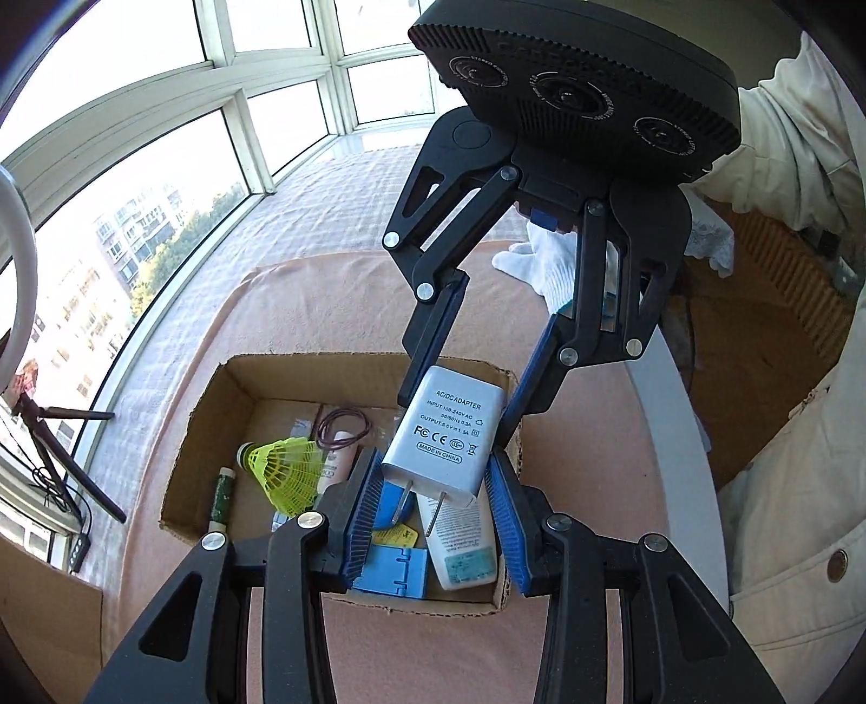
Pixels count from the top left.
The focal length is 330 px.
Query: I need the 3D location of the adapter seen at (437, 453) in the camera's coordinate frame (x right, y up, z backward). What is it in millimetres?
Result: (1, -27, -105)
Query: Give the position of the yellow shuttlecock in the camera frame (x right, y up, z backward), in millimetres.
Result: (-109, -73, -221)
